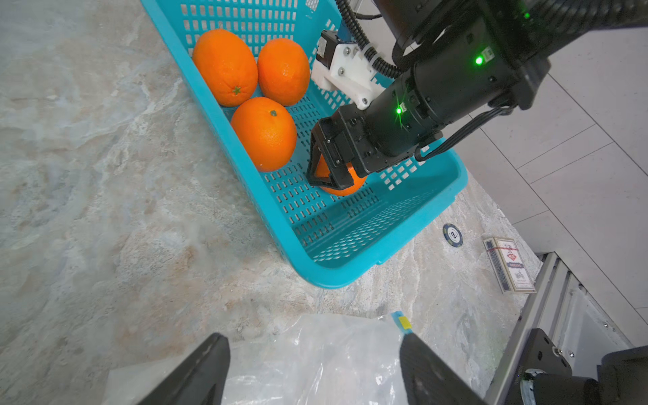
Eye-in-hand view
In this wrist-cam shot, is the orange seen at (262, 123) on the left or the right side of the fingers?
left
Would moving the gripper 0.4m in its pointing direction leave it still before the orange seen at (262, 123)?
no
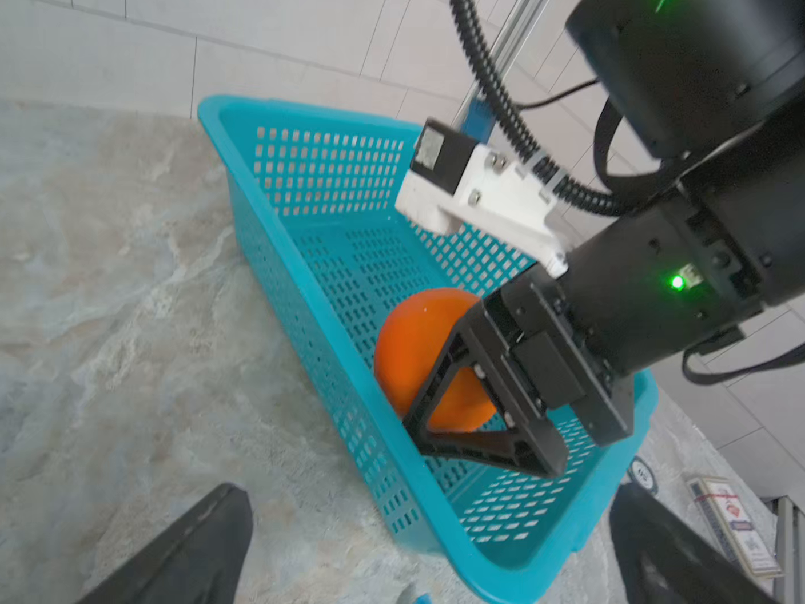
In this wrist-cam shot, is the basket seen at (340, 257) on the left or the right side of the fingers?
left
Would moving the gripper 0.06m in its pointing direction leave it still before the orange seen at (420, 321)?
yes
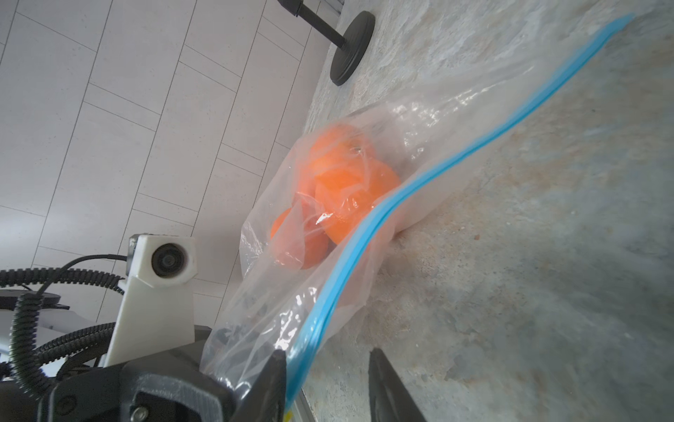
In this wrist-cam shot, is the bag seen at (366, 174) on the left or the right side of the fingers?
right
Would moving the gripper 0.2m in its pointing direction leave it still before the bag seen at (366, 174)?
no
